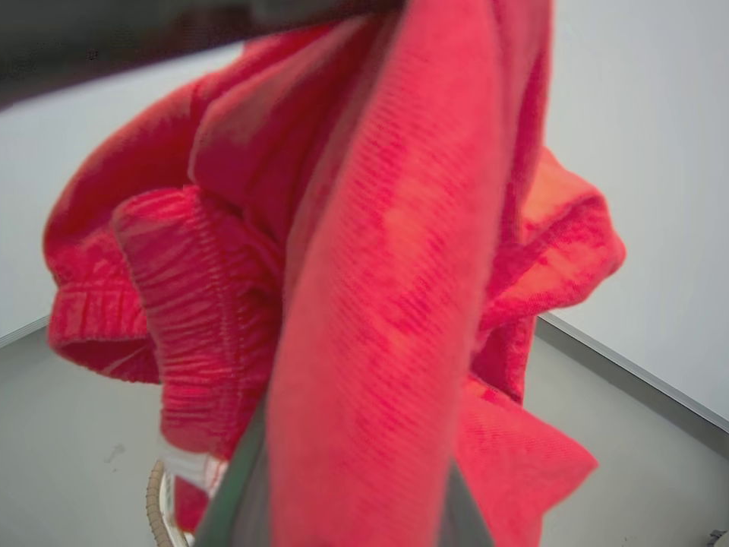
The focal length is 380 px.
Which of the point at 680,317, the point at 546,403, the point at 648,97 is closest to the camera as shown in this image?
the point at 648,97

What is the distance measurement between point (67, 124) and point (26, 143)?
53 mm

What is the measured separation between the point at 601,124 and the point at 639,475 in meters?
0.531

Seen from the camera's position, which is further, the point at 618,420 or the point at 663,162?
the point at 618,420

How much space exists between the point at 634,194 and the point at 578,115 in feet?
0.435

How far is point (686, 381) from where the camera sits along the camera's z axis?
60.3cm

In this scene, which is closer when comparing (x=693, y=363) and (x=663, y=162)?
(x=663, y=162)

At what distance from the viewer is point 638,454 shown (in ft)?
2.073

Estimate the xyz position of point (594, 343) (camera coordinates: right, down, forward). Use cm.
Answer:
(38.9, 12.0, 67.2)

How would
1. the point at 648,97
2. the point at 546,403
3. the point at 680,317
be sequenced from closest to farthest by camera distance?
1. the point at 648,97
2. the point at 680,317
3. the point at 546,403

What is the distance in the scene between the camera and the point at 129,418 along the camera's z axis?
0.513 metres

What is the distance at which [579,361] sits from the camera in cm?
70.4

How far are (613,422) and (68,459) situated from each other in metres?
0.847

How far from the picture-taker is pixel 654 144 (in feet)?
1.647

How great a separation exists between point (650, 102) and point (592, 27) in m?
0.118

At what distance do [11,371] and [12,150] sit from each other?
1.175ft

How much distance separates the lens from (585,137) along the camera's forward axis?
54.3cm

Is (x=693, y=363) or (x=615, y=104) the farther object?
(x=693, y=363)

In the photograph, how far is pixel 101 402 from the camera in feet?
1.714

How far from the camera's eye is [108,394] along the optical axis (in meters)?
0.533

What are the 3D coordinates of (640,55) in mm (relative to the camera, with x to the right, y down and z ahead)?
(333, -264, 469)

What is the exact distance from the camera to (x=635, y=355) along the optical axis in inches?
25.00

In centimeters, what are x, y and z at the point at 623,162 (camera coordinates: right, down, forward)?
(34.8, -15.1, 53.2)
